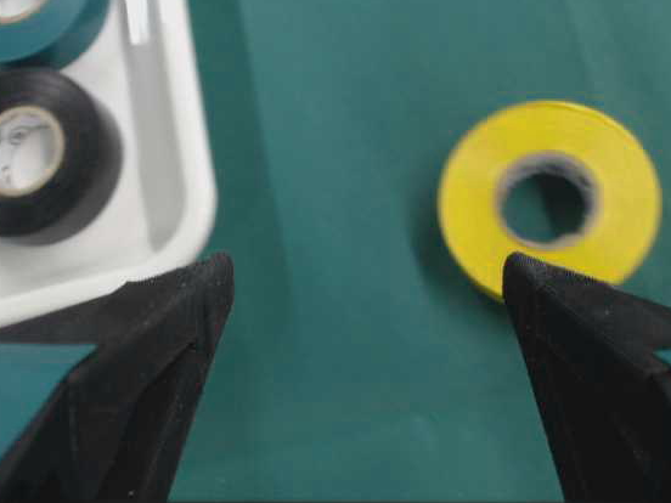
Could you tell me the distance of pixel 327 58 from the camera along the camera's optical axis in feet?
1.05

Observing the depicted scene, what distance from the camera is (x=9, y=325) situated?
0.28 meters

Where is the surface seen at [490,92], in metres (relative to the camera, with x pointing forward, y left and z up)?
(0.306, -0.061, 0.062)

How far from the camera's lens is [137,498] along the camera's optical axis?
0.12m

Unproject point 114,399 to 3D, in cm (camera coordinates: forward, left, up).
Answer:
(11.1, 3.1, -2.1)

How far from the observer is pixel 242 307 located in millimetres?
304

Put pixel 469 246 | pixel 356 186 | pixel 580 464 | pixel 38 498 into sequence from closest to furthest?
pixel 38 498, pixel 580 464, pixel 469 246, pixel 356 186

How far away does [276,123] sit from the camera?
0.32 m

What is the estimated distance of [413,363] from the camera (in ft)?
0.95

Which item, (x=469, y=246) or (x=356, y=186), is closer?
(x=469, y=246)

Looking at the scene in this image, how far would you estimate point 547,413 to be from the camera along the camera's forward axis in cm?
13.8

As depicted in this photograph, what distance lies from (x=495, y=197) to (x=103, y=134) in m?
0.16

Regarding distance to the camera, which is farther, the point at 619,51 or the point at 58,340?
the point at 619,51

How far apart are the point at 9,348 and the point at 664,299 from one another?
236 millimetres

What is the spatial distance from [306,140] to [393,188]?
4.1 centimetres

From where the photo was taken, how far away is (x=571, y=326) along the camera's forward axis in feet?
0.40

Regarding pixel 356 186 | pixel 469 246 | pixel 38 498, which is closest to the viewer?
pixel 38 498

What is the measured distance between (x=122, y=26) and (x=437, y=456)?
22.2cm

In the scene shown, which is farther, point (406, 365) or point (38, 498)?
point (406, 365)

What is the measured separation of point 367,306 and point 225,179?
3.10 inches

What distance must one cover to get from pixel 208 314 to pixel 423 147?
0.567 ft

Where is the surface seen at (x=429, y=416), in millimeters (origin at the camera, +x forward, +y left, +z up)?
(284, -34, -59)

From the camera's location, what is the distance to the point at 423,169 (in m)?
0.30
